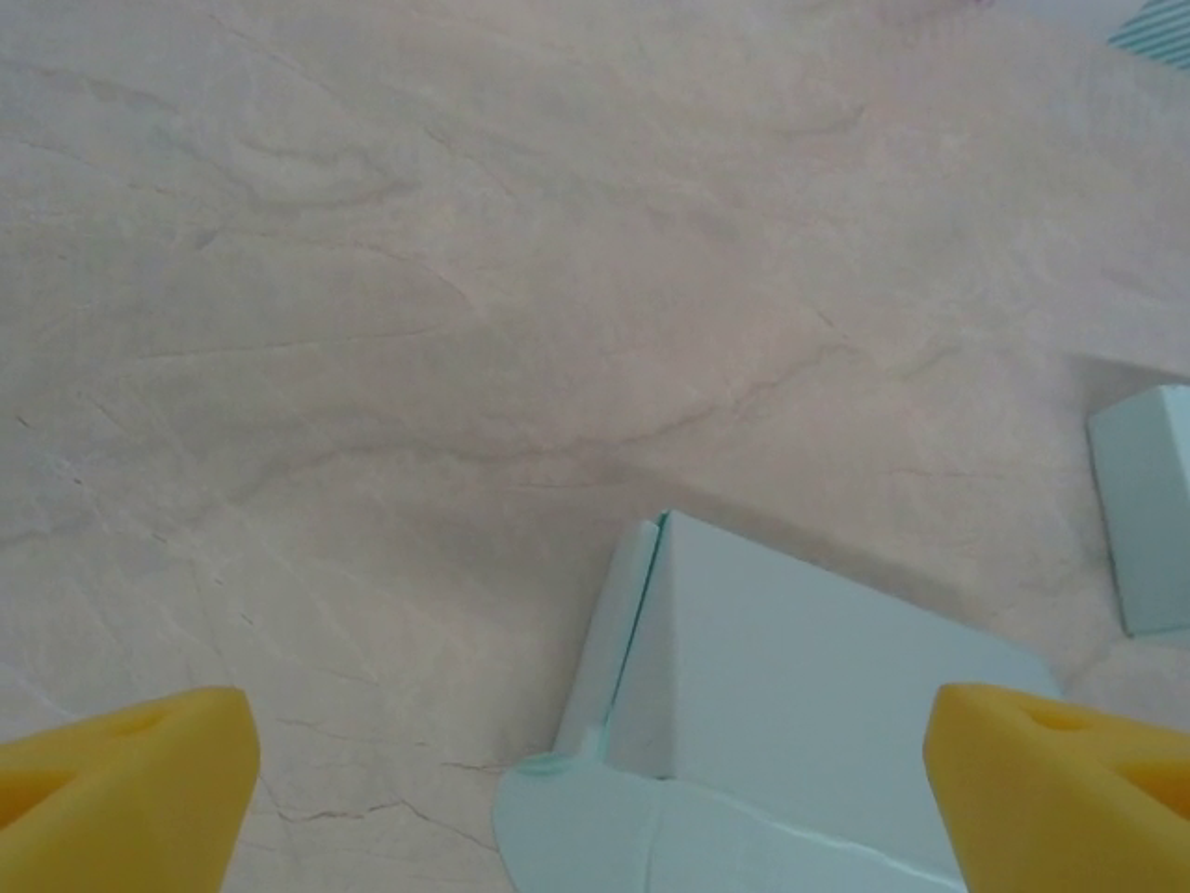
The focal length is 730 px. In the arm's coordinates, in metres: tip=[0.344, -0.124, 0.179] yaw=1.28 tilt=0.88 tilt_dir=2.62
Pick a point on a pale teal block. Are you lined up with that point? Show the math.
Pale teal block: pixel (1138, 436)
Where the gripper would land if lowered vertically: (457, 740)
Offset right in the picture ≈ 0.284 m
Offset up in the picture ≈ 0.122 m
Picture right, in the arm's axes = (cos(yaw), sin(yaw)) = (cos(1.28), sin(1.28)) = (0.287, 0.958)
Picture up, in the arm's axes = (-sin(yaw), cos(yaw)) = (-0.958, 0.287)
Move = offset right × picture right + offset up × picture up = 0.284 × (0.287, 0.958) + 0.122 × (-0.958, 0.287) = (-0.035, 0.307) m
Target = tip + move = (0.344, -0.124) + (-0.035, 0.307) = (0.309, 0.183) m
Length of the move = √((-0.035)² + 0.307²) = 0.309 m
Lined up (within 0.02 m)? 0.309 ≥ 0.02, so no
